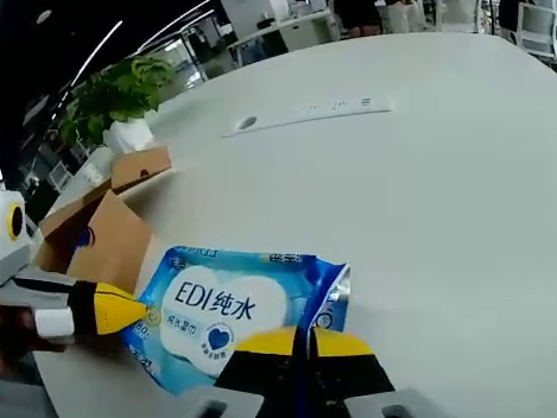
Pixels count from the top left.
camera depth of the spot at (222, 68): 494.6 cm
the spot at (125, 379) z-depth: 17.9 cm
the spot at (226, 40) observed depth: 476.4 cm
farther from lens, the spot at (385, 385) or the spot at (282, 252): the spot at (282, 252)
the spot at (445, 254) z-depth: 15.2 cm
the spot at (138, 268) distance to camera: 28.1 cm
